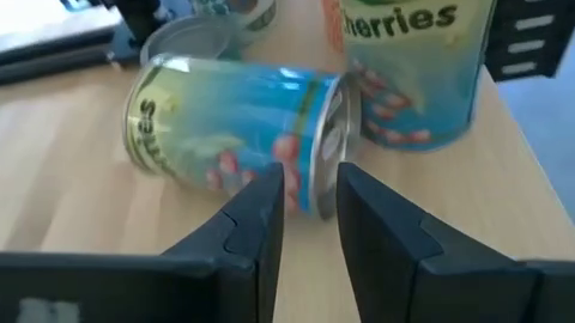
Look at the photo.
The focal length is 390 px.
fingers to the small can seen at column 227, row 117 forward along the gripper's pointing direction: 6.0 centimeters.
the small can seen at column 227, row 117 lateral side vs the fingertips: Left.
